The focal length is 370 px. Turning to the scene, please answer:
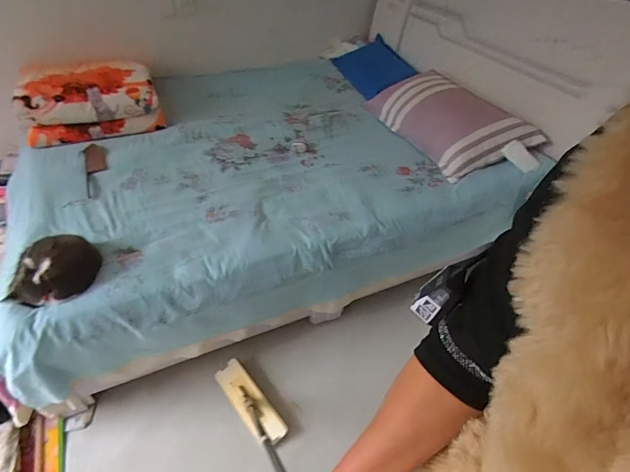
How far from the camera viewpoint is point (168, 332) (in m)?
1.048

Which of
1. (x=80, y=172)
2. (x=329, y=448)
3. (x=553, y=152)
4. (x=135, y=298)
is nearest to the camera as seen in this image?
(x=135, y=298)

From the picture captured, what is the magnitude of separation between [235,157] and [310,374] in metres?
0.927

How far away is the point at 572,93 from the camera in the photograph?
4.677ft

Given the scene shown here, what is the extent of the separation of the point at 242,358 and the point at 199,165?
2.585 ft

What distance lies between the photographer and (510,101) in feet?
4.797

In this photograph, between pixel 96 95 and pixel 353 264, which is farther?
pixel 96 95

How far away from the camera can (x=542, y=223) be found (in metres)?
0.208

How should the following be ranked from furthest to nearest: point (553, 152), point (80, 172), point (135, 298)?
point (553, 152) > point (80, 172) > point (135, 298)

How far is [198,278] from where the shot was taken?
3.468 ft

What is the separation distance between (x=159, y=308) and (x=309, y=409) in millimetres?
636

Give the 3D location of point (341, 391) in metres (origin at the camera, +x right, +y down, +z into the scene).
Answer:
(0.092, 0.586, 1.390)

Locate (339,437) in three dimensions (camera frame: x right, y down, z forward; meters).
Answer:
(0.074, 0.663, 1.211)

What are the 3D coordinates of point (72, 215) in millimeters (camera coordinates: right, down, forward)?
(-845, -72, 1191)

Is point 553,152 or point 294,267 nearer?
point 294,267

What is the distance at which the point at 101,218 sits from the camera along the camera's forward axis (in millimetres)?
1199

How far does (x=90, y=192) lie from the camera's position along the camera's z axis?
1276mm

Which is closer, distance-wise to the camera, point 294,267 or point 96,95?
point 294,267

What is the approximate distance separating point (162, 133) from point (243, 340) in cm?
98.2

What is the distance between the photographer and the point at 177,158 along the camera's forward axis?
1.466 metres

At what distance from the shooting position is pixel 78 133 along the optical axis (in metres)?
1.480

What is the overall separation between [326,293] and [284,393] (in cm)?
38.5

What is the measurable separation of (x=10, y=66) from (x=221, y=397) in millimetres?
1694
